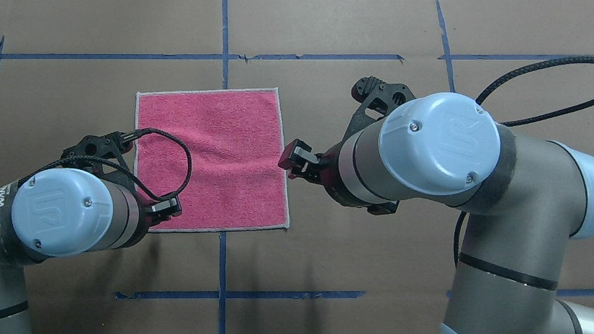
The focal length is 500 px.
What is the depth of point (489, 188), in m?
0.391
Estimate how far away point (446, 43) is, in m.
0.912
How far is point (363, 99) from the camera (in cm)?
54.9
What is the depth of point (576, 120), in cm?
85.8
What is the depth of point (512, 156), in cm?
39.2
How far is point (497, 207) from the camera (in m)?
0.401
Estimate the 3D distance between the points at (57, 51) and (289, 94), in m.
0.417
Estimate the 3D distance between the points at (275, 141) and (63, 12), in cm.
45.8
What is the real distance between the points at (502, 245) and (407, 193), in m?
0.080
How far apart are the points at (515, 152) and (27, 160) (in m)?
0.710
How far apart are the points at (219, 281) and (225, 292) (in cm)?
1.9
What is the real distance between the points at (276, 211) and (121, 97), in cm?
32.8
